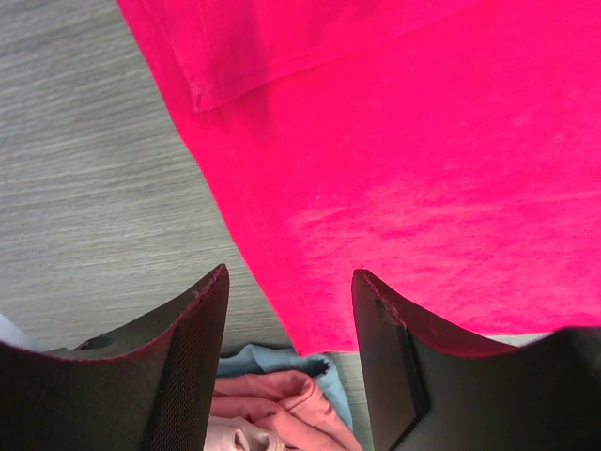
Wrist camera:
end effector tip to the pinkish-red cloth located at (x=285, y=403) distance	0.154m
